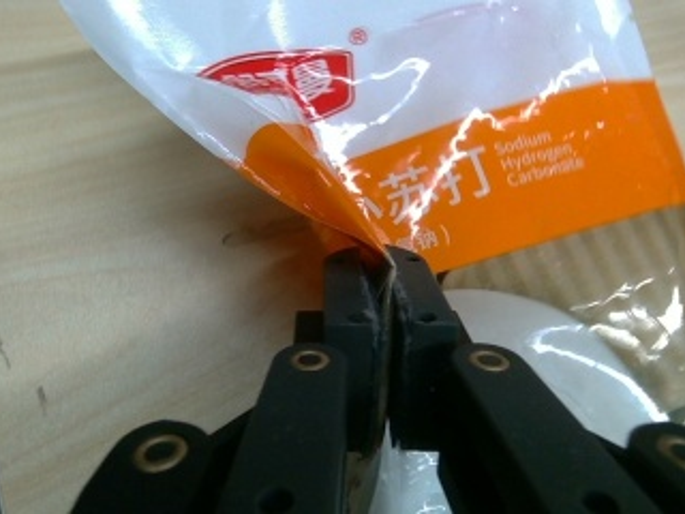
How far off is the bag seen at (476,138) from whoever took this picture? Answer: Close to 10.9 centimetres.
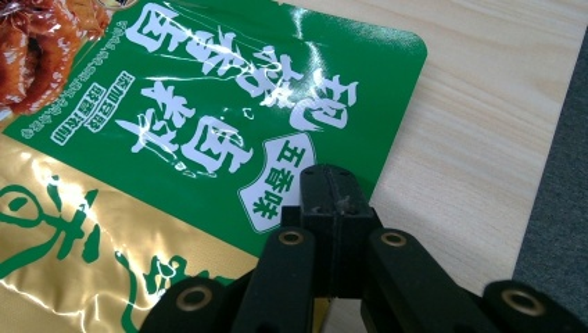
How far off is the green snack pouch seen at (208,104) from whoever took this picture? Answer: Close to 13.7 centimetres.
